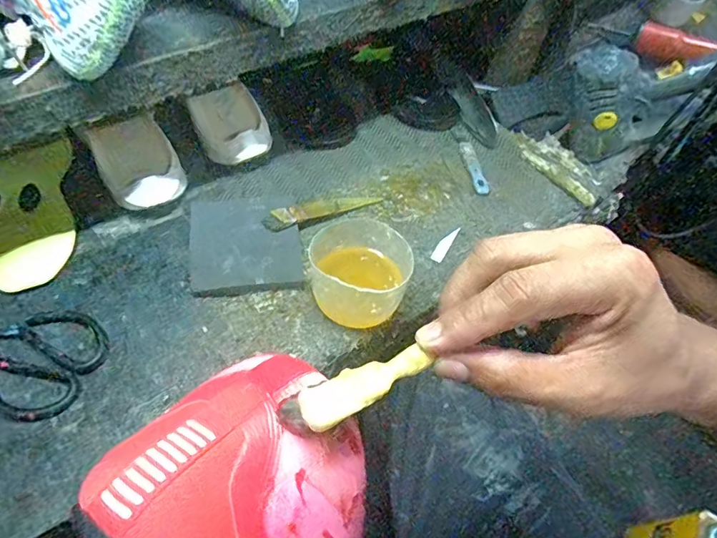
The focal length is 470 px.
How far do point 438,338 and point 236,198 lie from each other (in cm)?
40.8

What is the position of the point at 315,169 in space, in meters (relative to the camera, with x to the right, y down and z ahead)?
(-0.055, -0.126, 0.599)

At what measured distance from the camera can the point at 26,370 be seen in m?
0.439

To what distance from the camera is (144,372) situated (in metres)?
0.449

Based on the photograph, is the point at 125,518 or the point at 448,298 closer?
the point at 125,518

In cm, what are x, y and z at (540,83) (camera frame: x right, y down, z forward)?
(25.7, -26.2, 66.4)

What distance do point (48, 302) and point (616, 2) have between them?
28.54 inches

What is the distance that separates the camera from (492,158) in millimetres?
641

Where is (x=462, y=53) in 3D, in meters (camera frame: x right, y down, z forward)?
(0.149, -0.307, 0.669)

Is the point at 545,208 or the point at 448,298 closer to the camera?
the point at 448,298

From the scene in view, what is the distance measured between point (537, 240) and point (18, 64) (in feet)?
1.346

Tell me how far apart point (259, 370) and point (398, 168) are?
1.528 feet

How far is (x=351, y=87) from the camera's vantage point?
0.672 m

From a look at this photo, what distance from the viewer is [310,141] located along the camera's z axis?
63.5 cm

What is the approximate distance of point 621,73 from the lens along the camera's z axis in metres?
0.598

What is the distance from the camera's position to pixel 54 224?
541 millimetres

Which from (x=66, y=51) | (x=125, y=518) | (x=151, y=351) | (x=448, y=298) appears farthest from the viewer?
(x=151, y=351)

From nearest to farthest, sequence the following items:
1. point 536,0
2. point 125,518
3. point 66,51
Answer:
point 125,518 < point 66,51 < point 536,0

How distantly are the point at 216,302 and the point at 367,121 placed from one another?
34.1cm

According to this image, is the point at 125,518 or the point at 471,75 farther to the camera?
the point at 471,75

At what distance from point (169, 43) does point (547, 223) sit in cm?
46.2

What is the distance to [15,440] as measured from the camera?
405 millimetres

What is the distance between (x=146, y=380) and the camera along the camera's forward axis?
444mm
